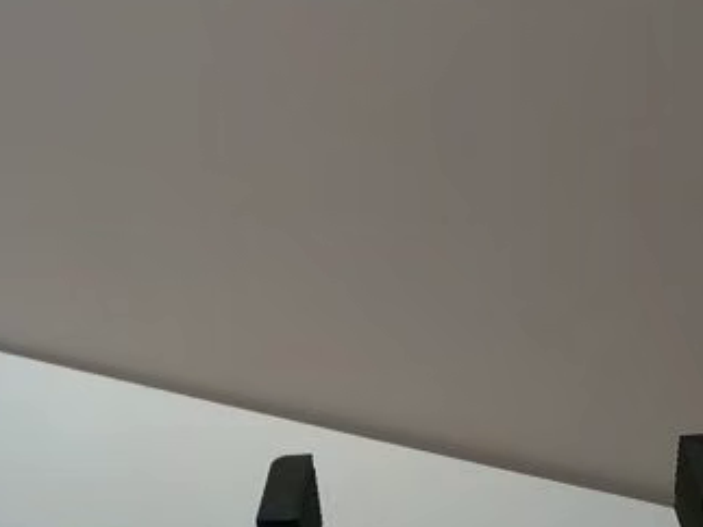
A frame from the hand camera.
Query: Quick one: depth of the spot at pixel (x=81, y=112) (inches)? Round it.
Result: 20 inches
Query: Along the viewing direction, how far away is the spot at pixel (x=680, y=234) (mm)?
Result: 383 millimetres
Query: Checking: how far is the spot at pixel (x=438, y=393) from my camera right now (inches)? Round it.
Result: 19 inches
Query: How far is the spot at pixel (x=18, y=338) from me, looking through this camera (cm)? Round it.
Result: 62 centimetres
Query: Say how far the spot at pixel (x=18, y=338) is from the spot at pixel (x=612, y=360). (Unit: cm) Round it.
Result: 41 centimetres
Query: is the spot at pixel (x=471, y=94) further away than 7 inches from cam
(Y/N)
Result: Y
